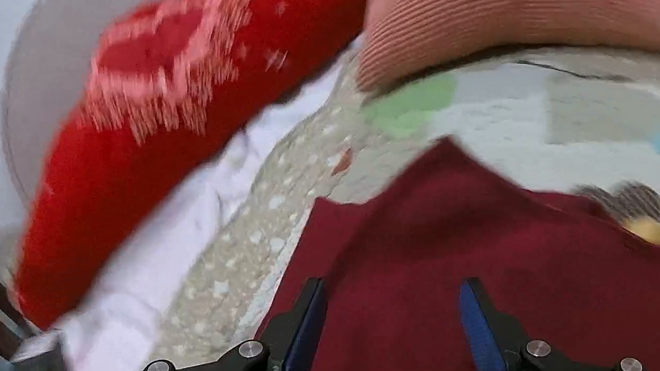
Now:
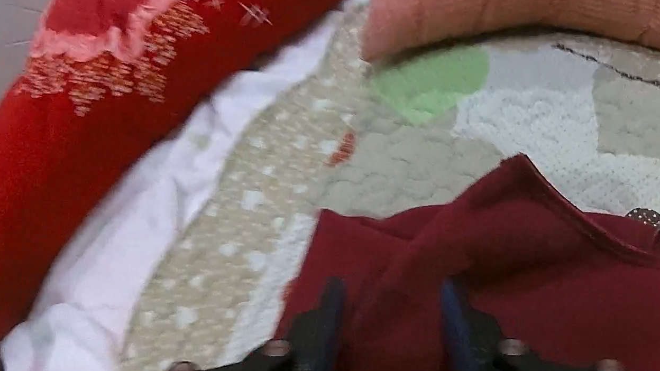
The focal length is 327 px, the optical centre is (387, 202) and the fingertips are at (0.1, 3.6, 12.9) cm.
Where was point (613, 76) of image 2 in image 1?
[568, 79]
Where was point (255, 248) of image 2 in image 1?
[276, 236]
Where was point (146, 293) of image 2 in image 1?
[191, 275]
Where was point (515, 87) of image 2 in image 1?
[478, 100]
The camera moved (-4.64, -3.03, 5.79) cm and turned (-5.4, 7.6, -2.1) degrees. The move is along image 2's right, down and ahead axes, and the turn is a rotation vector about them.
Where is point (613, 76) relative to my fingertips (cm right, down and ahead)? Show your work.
Same point in image 1: (568, 79)
Lens distortion: too large to triangulate
Depth by eye ~ 20.8 cm
Right of the camera ~ 18.7 cm
Down from the camera ~ -10.4 cm
From the fingertips = (right, down, depth) - fingertips = (18.7, -10.4, 20.8) - (0.1, 3.6, 12.9) = (18.6, -14.0, 7.9) cm
Would closing now pinch that exact spot? no
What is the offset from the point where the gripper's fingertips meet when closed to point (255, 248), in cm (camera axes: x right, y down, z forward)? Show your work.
Same point in image 1: (276, 236)
Lens distortion: small
Without the rotation = (276, 236) rotated by (5.4, -7.6, 2.1) degrees = (225, 201)
Disparity in y = 201 - 248 = -47 px
Pixels from centre = 201 - 202 = -1 px
Depth = (focal length * move down - pixels from centre * move ahead) / disparity = (327 * (-3.03) - (-1) * 5.79) / (-47) = (-990.81 - (-5.79)) / (-47) = -985.02 / (-47) = 21.0 cm
Right of the camera ~ -9.0 cm
Down from the camera ~ 3.2 cm
From the fingertips = (right, down, depth) - fingertips = (-9.0, 3.2, 21.0) - (0.1, 3.6, 12.9) = (-9.1, -0.4, 8.1) cm
Would closing now pinch that exact spot? no
